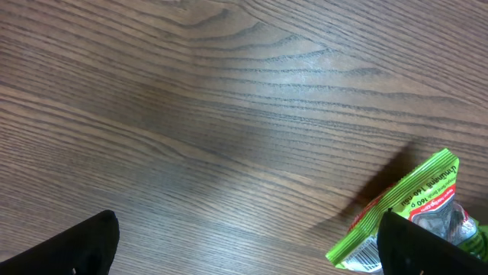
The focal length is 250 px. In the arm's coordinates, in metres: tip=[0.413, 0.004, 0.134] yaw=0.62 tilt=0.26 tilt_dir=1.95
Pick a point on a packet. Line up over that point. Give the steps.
Packet: at (419, 198)
Going straight down, the gripper lands at: (234, 143)
Gap right in the image: about 0.151 m
Gap up in the image: about -0.036 m
Image right, in the arm's axes = (cos(yaw), sin(yaw)) = (cos(0.62), sin(0.62)) = (0.814, 0.581)
Image up, in the arm's axes = (-sin(yaw), cos(yaw)) = (-0.581, 0.814)
Move = gap right * image right + gap up * image up = 0.151 * (0.814, 0.581) + (-0.036) * (-0.581, 0.814) = (0.144, 0.058) m
New position = tip + move = (0.413, 0.004) + (0.144, 0.058) = (0.557, 0.062) m
Length of the move = sqrt(0.144^2 + 0.058^2) = 0.155 m
Already lined up (within 0.02 m)? 0.155 >= 0.02, so no
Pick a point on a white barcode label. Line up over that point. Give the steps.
White barcode label: at (356, 260)
Going straight down, the gripper lands at: (234, 143)
Gap right in the image: about 0.098 m
Gap up in the image: about -0.088 m
Image right, in the arm's axes = (cos(yaw), sin(yaw)) = (cos(0.62), sin(0.62)) = (0.814, 0.581)
Image up, in the arm's axes = (-sin(yaw), cos(yaw)) = (-0.581, 0.814)
Move = gap right * image right + gap up * image up = 0.098 * (0.814, 0.581) + (-0.088) * (-0.581, 0.814) = (0.131, -0.015) m
New position = tip + move = (0.413, 0.004) + (0.131, -0.015) = (0.544, -0.011) m
Length of the move = sqrt(0.131^2 + (-0.015)^2) = 0.132 m
Already lined up (within 0.02 m)? 0.132 >= 0.02, so no
